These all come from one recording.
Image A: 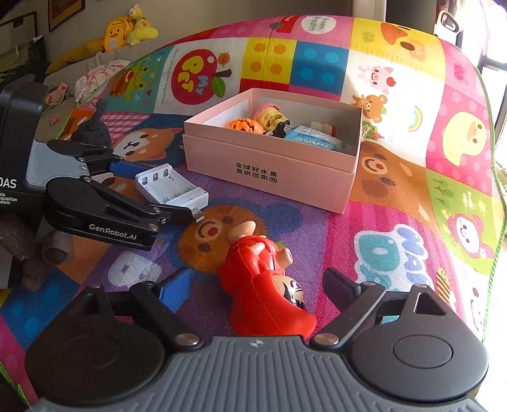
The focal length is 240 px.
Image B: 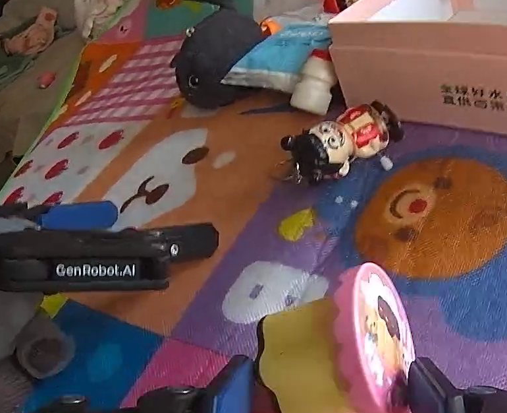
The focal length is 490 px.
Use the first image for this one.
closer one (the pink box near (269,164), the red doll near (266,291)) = The red doll.
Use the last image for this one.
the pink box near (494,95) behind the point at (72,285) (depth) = 4.4 centimetres.
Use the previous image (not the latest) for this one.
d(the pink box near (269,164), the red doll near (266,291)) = 15.1 centimetres.
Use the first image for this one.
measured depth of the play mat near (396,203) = 25.3 centimetres.
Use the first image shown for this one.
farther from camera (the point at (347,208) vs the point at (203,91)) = The point at (203,91).
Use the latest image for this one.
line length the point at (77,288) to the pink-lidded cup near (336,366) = 12.4 centimetres.
